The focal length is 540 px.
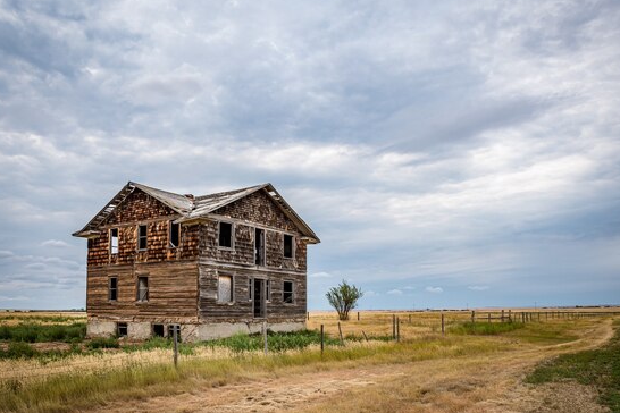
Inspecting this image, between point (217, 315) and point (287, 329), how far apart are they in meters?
7.07

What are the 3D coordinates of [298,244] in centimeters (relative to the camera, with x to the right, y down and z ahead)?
(-82, 262, 3689)

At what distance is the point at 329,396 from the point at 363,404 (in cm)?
151

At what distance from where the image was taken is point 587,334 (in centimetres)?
3528

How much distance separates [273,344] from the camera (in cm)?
2380

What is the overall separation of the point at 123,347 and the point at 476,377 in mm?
17113

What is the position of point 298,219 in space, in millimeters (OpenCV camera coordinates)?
(-797, 886, 35874)

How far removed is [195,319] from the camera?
90.9 ft

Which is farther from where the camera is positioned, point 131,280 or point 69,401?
point 131,280

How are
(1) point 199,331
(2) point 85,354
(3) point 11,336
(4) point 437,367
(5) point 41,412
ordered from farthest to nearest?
1. (3) point 11,336
2. (1) point 199,331
3. (2) point 85,354
4. (4) point 437,367
5. (5) point 41,412

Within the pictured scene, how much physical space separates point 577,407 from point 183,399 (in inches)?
327

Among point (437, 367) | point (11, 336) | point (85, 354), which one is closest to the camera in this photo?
point (437, 367)

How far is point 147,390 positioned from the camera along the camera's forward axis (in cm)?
1285

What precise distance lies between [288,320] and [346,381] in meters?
20.8

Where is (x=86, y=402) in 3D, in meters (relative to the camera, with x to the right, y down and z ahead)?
(-4.84, 4.25, 11.67)

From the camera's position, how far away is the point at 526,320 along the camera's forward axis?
177 ft

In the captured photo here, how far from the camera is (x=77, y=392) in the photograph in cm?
1225

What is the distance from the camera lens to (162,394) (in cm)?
1291

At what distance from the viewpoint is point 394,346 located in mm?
22396

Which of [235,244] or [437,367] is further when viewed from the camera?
[235,244]

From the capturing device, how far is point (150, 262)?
30.5m

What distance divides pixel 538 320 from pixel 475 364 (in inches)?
1683

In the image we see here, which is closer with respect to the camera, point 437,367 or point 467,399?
point 467,399
